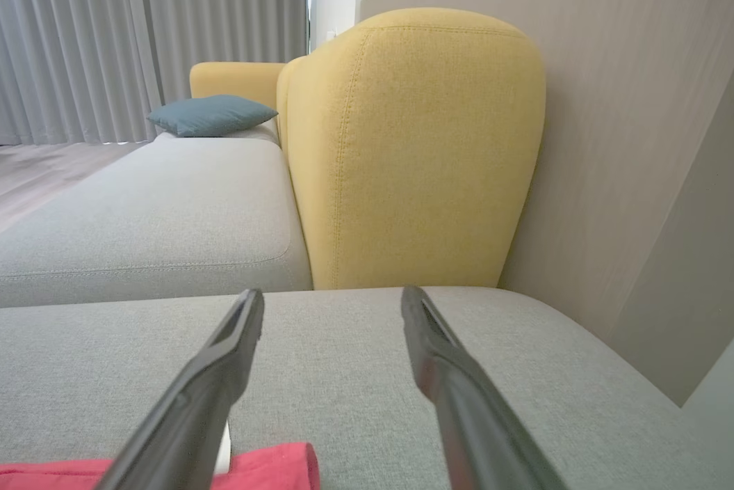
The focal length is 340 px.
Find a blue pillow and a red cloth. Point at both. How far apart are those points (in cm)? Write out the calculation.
Blue pillow: pixel (211, 116), depth ≈ 146.9 cm
Red cloth: pixel (276, 470), depth ≈ 18.5 cm
Offset in the image plane ≈ 90.7 cm
Depth offset = 146.9 - 18.5 = 128.4 cm
Total distance = √(offset in the image plane² + depth offset²) = √(90.7² + 128.4²) = 157.2 cm
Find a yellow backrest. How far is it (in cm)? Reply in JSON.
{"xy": [412, 99], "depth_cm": 40.2}
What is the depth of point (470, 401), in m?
0.069
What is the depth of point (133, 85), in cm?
304.4
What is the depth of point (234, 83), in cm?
241.4
